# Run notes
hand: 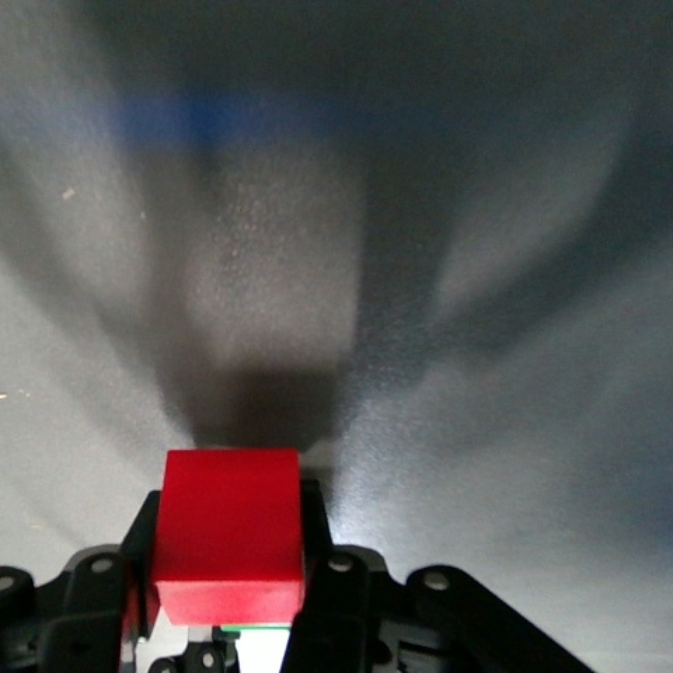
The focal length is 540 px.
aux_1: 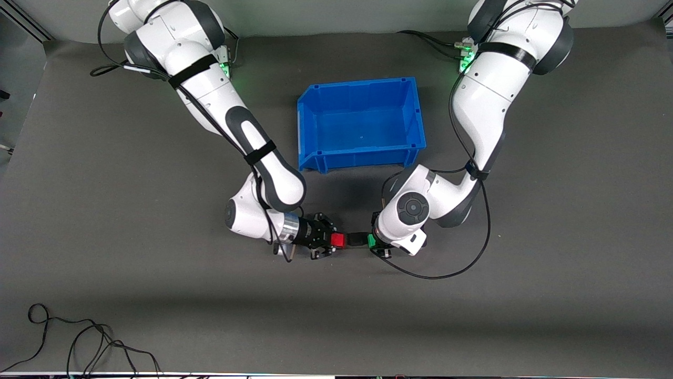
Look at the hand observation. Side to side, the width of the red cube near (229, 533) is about 3 cm.
